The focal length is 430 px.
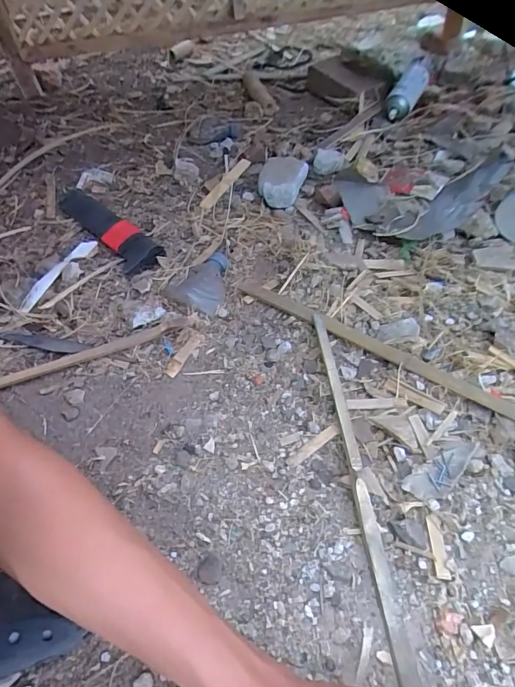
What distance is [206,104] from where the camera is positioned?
110.8 centimetres

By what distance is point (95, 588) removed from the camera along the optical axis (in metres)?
0.30

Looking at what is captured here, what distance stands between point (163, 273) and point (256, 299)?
163mm

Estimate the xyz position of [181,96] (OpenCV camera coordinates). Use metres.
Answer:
(-0.198, -0.641, 1.118)

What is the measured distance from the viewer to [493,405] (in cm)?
51.2

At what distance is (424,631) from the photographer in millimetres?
386

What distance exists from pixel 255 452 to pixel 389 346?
23.0cm

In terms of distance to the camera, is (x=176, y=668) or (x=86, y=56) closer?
(x=176, y=668)

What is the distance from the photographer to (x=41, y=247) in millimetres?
762

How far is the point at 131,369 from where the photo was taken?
591mm

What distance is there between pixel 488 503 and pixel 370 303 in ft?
0.98

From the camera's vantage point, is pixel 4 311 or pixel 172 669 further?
pixel 4 311

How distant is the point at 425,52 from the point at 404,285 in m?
0.97

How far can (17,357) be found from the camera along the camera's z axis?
0.60 meters

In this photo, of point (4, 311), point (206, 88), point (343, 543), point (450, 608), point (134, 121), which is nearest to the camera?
point (450, 608)

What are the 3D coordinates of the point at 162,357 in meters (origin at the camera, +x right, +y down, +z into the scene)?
(-0.133, 0.020, 0.604)

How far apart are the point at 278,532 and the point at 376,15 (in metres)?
1.64

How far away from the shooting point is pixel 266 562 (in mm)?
434

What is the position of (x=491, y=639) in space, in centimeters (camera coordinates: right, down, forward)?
(19.9, 25.1, 36.6)

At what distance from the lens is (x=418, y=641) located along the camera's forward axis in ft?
1.25

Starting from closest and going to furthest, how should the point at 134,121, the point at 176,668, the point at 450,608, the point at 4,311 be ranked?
the point at 176,668, the point at 450,608, the point at 4,311, the point at 134,121

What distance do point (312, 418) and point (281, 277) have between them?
251 mm

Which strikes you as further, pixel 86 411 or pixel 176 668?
pixel 86 411
